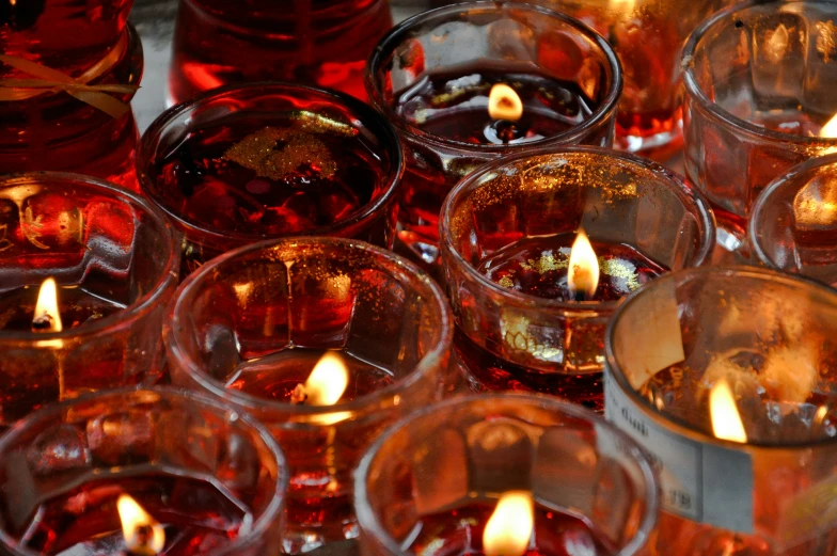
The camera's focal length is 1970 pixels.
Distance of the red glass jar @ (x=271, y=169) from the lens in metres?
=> Roughly 0.505 meters
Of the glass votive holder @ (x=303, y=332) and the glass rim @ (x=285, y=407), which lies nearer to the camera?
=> The glass rim
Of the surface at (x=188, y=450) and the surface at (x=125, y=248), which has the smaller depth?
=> The surface at (x=188, y=450)
